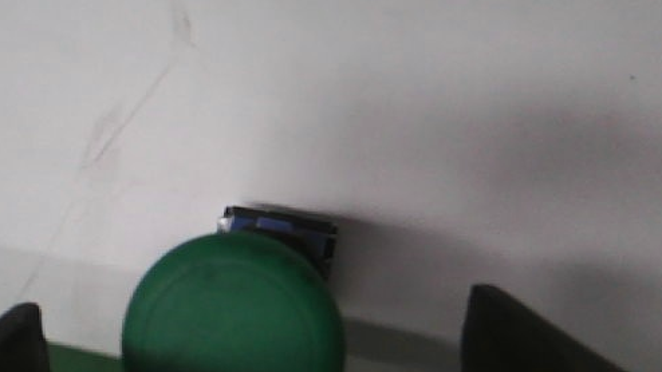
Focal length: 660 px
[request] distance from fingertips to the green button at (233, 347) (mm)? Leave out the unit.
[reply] 6
